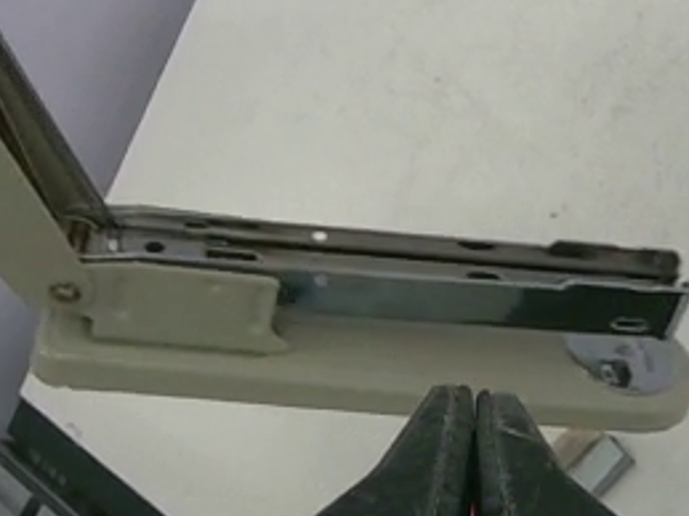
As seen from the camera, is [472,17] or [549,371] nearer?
[549,371]

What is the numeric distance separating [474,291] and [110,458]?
0.47 meters

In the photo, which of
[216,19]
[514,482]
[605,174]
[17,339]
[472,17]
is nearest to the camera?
[514,482]

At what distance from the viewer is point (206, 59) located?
73.7cm

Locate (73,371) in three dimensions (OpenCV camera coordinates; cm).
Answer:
(-5.8, 2.5, 23.6)

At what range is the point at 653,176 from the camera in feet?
1.37

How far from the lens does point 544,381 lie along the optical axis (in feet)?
0.76

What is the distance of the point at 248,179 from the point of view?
643mm

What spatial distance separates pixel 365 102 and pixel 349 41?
0.05 meters

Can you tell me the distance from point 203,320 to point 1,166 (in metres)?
0.05

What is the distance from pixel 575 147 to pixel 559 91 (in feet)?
0.11

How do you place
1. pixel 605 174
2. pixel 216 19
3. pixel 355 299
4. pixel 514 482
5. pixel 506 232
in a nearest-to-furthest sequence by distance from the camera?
pixel 514 482
pixel 355 299
pixel 605 174
pixel 506 232
pixel 216 19

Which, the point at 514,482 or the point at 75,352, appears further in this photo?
the point at 75,352

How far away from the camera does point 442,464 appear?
0.353ft

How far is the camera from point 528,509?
9.4 centimetres

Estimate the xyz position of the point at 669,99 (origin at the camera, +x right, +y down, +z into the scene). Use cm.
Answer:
(13.5, -6.6, 42.4)

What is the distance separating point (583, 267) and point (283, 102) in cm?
43.9

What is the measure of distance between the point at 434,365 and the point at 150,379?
0.204ft

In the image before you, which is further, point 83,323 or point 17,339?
point 17,339

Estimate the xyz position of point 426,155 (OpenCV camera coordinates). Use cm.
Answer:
(4.2, -5.1, 52.7)

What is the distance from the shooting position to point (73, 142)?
31.99 inches

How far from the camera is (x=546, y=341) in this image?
236mm

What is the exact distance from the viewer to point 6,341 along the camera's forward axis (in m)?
0.81
